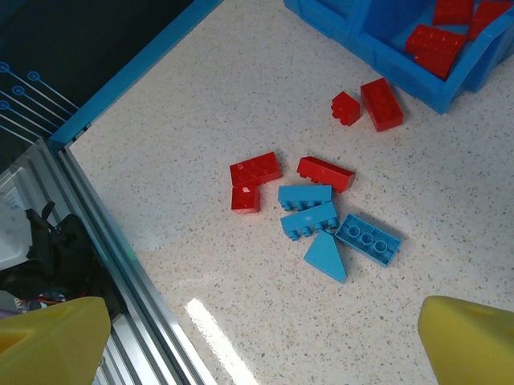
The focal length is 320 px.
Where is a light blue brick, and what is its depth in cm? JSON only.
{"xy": [299, 198], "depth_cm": 37.3}
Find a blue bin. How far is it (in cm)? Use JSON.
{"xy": [373, 28], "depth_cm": 40.3}
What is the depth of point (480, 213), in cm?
33.6
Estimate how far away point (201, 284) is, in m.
0.406
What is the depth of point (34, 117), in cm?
58.8
